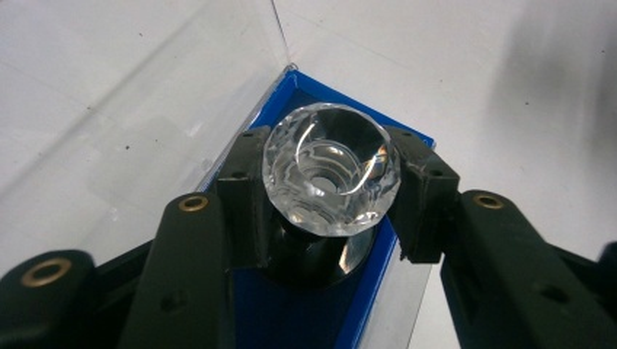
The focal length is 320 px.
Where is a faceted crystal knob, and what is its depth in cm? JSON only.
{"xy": [331, 157], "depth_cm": 10.2}
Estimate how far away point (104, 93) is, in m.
0.159
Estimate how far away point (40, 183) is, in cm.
13.7
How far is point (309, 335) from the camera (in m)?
0.115
